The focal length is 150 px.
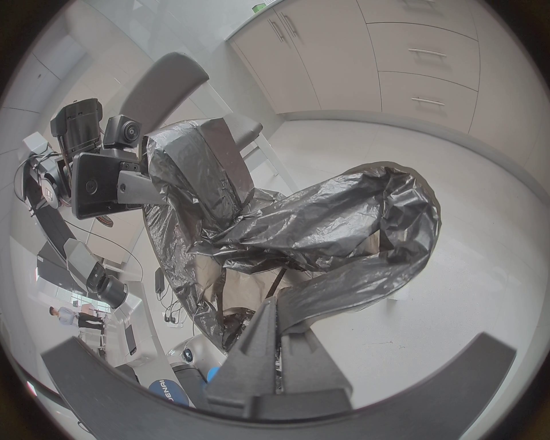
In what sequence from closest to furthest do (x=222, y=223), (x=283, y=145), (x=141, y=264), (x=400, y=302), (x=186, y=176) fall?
(x=186, y=176), (x=222, y=223), (x=400, y=302), (x=283, y=145), (x=141, y=264)

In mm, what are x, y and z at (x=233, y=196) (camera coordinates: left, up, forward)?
(32, 18, 112)

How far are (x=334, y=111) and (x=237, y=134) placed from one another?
839 millimetres

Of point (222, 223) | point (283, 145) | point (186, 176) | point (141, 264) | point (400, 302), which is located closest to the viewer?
point (186, 176)

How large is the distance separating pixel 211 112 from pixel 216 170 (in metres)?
0.97

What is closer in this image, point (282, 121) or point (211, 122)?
point (211, 122)

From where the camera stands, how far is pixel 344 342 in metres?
0.37

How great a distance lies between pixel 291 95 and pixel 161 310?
69.70 inches

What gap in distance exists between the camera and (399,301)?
342 millimetres

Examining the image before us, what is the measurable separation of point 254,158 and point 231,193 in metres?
0.28

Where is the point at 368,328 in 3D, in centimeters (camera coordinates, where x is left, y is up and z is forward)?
(-29.5, -33.9, 35.3)

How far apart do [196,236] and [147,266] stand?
1764 millimetres

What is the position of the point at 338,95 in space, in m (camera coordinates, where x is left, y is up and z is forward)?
(-0.348, 0.691, 0.627)

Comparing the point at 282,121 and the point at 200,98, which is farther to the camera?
the point at 282,121

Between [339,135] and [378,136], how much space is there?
22.6 centimetres

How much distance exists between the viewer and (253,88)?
83.1 centimetres

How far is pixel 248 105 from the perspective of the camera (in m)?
0.87

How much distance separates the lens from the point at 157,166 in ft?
0.23

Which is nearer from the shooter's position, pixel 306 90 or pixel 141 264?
pixel 306 90

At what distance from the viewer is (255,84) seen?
0.82 m

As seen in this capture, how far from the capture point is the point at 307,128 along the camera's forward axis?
0.94 metres

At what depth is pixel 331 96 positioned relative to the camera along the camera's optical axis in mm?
661

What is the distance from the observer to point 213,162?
95mm
